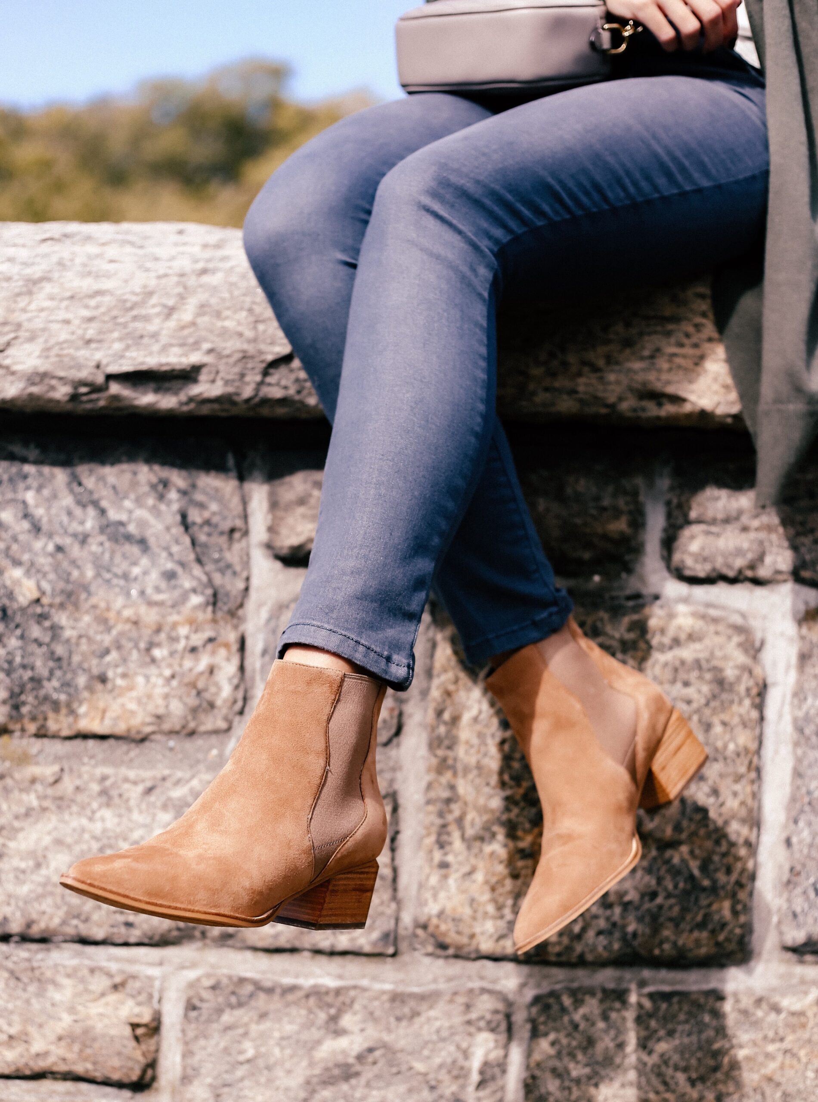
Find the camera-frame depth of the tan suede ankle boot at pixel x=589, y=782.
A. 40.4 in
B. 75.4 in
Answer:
A. 40.4 in
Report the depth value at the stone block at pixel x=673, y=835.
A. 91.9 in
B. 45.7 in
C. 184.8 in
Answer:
B. 45.7 in
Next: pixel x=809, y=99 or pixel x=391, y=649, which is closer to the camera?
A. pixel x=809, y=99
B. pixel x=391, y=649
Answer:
B. pixel x=391, y=649
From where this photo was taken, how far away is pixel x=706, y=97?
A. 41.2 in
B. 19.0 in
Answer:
A. 41.2 in
